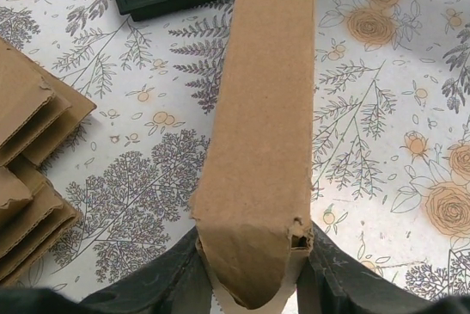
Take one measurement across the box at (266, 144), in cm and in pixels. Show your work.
Real size ≈ 3.0 cm
Opposite edges: (210, 144), (311, 145)
Size in the image = √((311 - 210)² + (145 - 144)²) = 101 px
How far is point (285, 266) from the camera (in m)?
0.106
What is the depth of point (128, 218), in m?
0.249
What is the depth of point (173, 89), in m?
0.290
